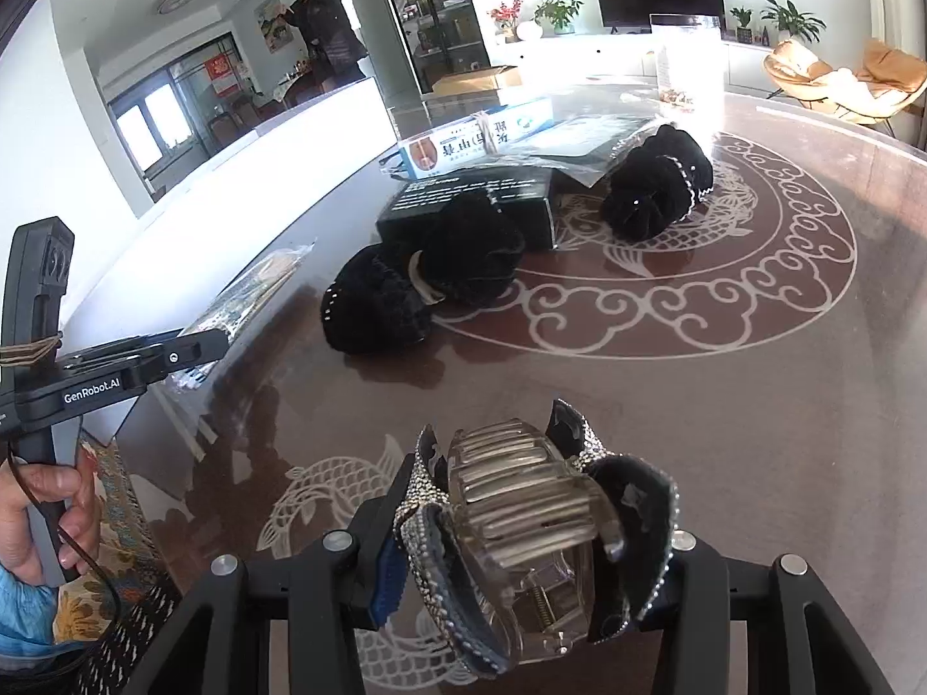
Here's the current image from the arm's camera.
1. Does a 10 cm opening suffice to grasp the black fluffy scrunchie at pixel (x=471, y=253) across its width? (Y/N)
Y.
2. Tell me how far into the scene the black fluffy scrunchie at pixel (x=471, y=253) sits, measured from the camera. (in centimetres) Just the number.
18.3
